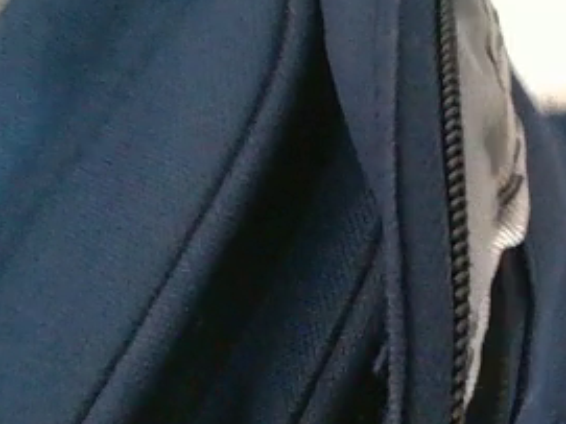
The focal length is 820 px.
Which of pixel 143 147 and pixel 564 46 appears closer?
pixel 143 147

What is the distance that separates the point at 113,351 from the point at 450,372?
4.6cm

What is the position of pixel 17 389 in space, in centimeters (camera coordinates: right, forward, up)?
(-3.3, 10.7, -2.2)

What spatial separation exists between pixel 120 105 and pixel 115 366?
3.7cm

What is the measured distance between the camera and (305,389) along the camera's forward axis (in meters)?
0.109

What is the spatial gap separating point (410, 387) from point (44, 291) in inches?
2.17

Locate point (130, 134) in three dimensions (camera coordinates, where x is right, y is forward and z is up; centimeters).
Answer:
(-2.0, 11.6, 1.0)

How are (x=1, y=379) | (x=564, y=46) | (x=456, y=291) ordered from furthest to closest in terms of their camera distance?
(x=564, y=46)
(x=1, y=379)
(x=456, y=291)

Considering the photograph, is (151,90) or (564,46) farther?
(564,46)

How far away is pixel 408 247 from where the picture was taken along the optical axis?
8.0cm

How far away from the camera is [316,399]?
0.355 ft

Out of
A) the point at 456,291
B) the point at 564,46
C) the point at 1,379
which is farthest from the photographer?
the point at 564,46

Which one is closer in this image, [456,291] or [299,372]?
[456,291]

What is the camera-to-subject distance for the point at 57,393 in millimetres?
105

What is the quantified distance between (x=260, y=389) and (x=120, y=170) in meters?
0.035

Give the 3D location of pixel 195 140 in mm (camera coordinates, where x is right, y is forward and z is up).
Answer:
(-11, 112, 9)

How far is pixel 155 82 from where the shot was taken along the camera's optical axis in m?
0.118

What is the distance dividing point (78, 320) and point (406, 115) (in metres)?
0.050

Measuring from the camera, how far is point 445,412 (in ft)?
0.245

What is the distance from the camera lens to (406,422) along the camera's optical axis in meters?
0.075

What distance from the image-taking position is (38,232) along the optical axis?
11.4cm

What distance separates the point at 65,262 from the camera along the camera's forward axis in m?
0.111
